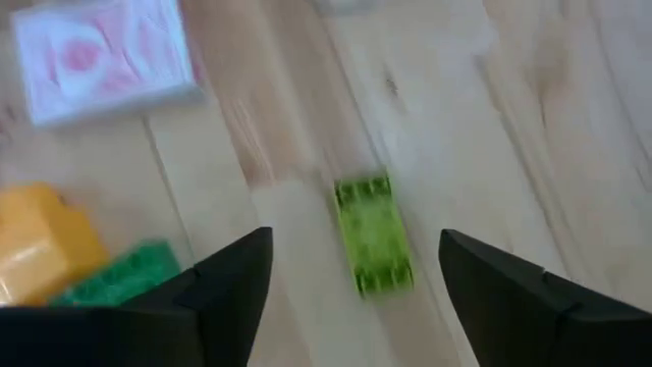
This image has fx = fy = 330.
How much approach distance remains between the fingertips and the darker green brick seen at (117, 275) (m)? 0.049 m.
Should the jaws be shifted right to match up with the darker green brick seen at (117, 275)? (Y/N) N.
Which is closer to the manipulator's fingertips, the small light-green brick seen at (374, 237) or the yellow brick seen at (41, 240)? The small light-green brick.
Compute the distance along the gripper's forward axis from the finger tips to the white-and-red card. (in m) 0.104 m.
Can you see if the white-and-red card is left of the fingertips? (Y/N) Y.
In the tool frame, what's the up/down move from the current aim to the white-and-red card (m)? 0.058 m up.
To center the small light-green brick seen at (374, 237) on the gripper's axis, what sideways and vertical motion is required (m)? 0.015 m right, 0.035 m down.
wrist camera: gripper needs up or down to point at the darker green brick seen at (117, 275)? Down.
